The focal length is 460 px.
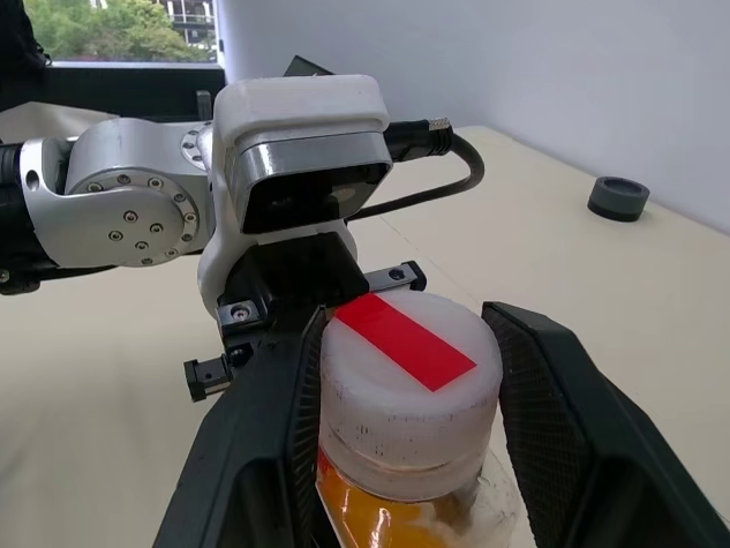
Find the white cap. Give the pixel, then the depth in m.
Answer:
(407, 376), 0.088 m

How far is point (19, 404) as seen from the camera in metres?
0.280

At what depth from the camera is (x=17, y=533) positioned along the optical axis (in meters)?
0.222

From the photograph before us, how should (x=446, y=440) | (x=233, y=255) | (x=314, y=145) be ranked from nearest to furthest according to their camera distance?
(x=446, y=440) < (x=314, y=145) < (x=233, y=255)

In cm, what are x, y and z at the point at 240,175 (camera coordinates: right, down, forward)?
(-3.4, -2.7, 12.2)

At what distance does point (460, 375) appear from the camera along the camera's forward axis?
0.088 m

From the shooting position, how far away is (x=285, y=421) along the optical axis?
0.062 metres

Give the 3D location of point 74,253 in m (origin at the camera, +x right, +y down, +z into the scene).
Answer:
(-0.131, -0.009, 0.199)

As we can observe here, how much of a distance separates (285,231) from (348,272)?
0.028m

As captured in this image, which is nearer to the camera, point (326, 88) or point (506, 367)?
point (506, 367)

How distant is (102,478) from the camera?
0.814ft

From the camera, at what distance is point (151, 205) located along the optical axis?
0.637 ft

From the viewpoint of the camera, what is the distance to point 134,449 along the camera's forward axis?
0.264 m

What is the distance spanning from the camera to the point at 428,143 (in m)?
0.163

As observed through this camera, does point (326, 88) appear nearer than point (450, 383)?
No

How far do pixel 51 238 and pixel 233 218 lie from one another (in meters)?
0.096

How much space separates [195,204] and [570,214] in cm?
50.9

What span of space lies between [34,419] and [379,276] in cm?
24.6
